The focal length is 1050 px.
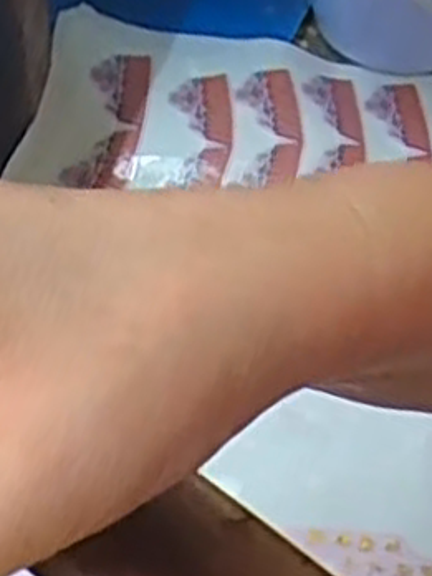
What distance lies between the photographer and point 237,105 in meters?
0.61

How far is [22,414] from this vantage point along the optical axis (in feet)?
0.56

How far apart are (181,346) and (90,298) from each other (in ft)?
0.06

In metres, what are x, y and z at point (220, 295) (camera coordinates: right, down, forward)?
(0.001, 0.001, 0.181)

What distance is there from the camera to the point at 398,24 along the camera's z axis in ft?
1.97

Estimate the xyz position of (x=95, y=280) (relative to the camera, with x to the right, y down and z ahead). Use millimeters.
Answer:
(-20, -1, 178)

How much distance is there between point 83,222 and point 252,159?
399mm

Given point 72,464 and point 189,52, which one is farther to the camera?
point 189,52

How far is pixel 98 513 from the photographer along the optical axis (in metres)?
0.18

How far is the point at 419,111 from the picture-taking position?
2.066ft

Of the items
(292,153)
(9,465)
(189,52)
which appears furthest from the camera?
(189,52)

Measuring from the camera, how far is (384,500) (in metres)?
0.45

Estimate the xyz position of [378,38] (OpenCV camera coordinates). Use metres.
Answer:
(0.098, -0.151, 0.627)

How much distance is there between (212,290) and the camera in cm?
18.1

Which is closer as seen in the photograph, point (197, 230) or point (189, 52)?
point (197, 230)

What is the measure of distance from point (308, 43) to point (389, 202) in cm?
47.5

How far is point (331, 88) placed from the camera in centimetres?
63.3

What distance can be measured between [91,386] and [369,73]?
51.1cm

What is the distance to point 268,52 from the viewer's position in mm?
639

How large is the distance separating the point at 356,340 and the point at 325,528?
258mm

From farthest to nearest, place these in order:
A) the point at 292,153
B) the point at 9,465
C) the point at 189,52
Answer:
the point at 189,52 → the point at 292,153 → the point at 9,465

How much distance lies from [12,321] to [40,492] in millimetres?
28

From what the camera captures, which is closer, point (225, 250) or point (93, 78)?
point (225, 250)
